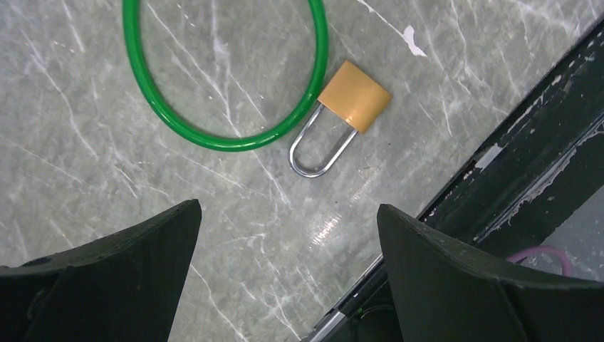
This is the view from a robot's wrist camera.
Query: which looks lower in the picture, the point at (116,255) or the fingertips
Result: In the picture, the point at (116,255) appears lower than the fingertips.
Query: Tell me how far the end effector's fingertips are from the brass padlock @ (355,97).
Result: It's 6.6in.
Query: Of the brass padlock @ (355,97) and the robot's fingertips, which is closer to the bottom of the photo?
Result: The robot's fingertips are closer to the bottom edge than the brass padlock @ (355,97).
